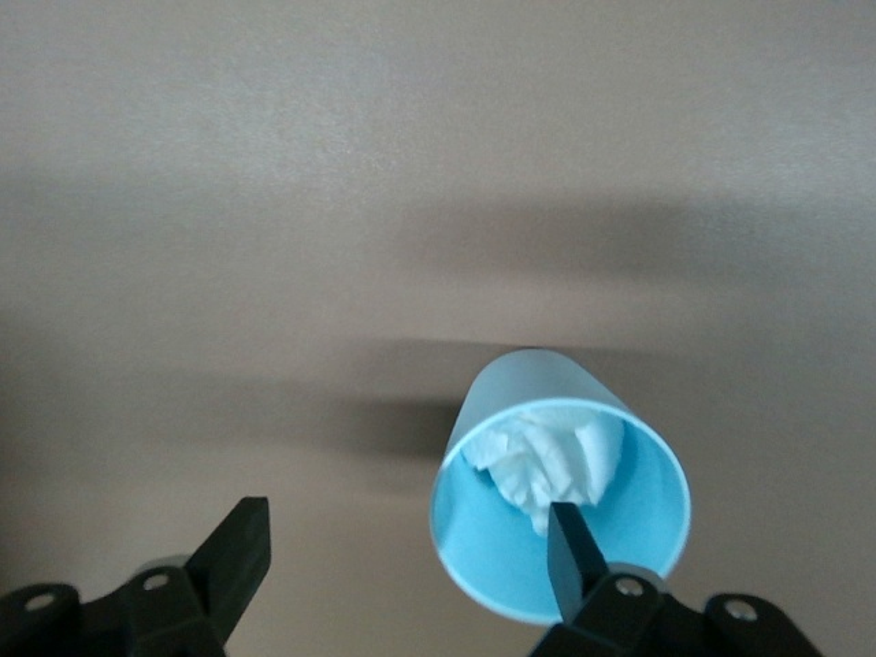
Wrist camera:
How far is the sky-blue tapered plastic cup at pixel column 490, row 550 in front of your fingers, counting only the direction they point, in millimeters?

21

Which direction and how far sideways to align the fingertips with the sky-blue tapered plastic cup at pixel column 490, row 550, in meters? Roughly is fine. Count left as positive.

-0.03

